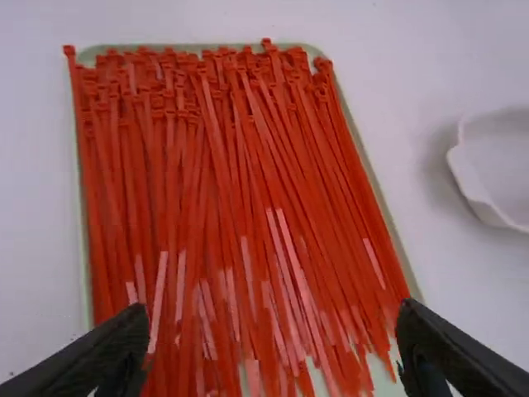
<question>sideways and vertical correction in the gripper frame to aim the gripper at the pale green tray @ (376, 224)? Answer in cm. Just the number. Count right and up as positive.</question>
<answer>(9.7, -7.9)</answer>
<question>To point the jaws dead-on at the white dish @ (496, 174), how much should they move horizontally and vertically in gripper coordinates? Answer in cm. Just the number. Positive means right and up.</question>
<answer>(25.9, -6.2)</answer>
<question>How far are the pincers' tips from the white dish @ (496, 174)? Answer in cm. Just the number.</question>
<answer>38.4</answer>
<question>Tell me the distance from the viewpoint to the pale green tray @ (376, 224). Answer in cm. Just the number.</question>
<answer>30.0</answer>
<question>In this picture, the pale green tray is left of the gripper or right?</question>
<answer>right</answer>
